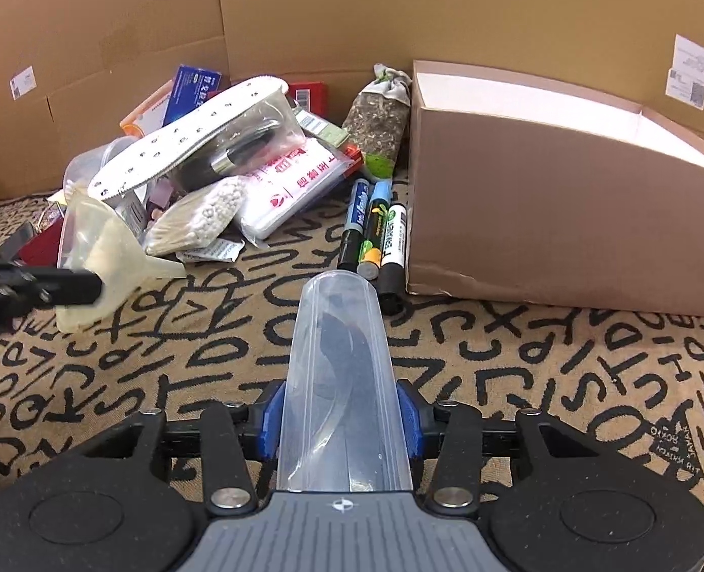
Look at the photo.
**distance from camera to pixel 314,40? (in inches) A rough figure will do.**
Roughly 14 in.

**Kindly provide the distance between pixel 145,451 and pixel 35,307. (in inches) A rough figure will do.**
That's roughly 5 in.

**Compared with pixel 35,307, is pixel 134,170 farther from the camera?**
Yes.

